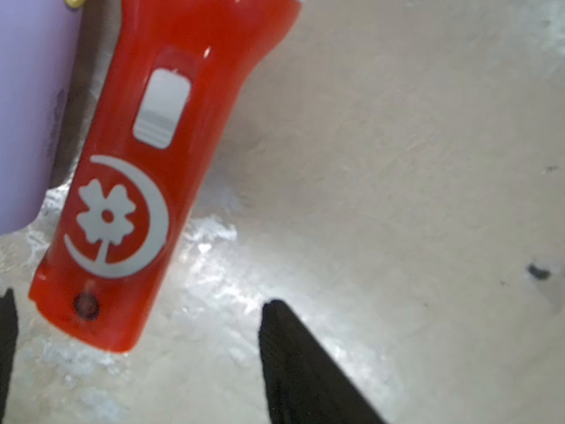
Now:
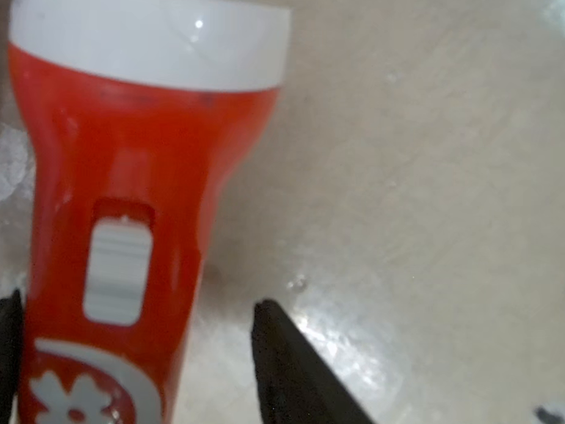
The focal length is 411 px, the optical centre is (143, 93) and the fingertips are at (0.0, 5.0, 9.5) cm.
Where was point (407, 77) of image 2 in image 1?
[422, 4]
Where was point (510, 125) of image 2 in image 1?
[500, 38]
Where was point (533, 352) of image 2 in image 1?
[524, 218]
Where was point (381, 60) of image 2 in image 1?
out of view
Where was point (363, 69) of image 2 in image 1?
out of view
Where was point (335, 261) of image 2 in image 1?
[370, 151]
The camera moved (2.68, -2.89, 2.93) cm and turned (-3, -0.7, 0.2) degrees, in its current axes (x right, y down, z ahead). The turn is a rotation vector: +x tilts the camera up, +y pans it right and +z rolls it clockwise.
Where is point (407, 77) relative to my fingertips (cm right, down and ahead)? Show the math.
Same point in image 1: (422, 4)
Lens distortion: small
With the camera's turn undone = (422, 4) rotated by (3, 0.7, -0.2) degrees = (433, -21)
Parallax in y = -21 - 77 = -98 px
Pixels from centre = -21 - 93 = -114 px
Depth = (focal length * move down - pixels from centre * move ahead) / parallax = (411 * (-2.89) - (-114) * 2.93) / (-98) = (-1187.79 - (-334.02)) / (-98) = -853.77 / (-98) = 8.7 cm
Right of the camera = (x - centre x) * depth / focal length = (407 - 143) * 8.7 / 411 = 5.6 cm
Down from the camera = (y - centre y) * depth / focal length = (77 - 93) * 8.7 / 411 = -0.3 cm
From the fingertips = (right, down, depth) - fingertips = (5.6, -0.3, 8.7) - (0.0, 5.0, 9.5) = (5.6, -5.3, -0.8) cm
If I closed now, would that point be between the fingertips? no
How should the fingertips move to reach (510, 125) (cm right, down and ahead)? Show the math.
Same point in image 1: (500, 38)
Lens distortion: small
With the camera's turn undone = (500, 38) rotated by (3, 0.7, -0.2) degrees = (512, 14)
Parallax in y = 14 - 125 = -111 px
Pixels from centre = 14 - 93 = -79 px
Depth = (focal length * move down - pixels from centre * move ahead) / parallax = (411 * (-2.89) - (-79) * 2.93) / (-111) = (-1187.79 - (-231.47)) / (-111) = -956.32 / (-111) = 8.6 cm
Right of the camera = (x - centre x) * depth / focal length = (510 - 143) * 8.6 / 411 = 7.7 cm
Down from the camera = (y - centre y) * depth / focal length = (125 - 93) * 8.6 / 411 = 0.7 cm
From the fingertips = (right, down, depth) - fingertips = (7.7, 0.7, 8.6) - (0.0, 5.0, 9.5) = (7.7, -4.3, -0.9) cm
If I closed now, would that point be between the fingertips? no
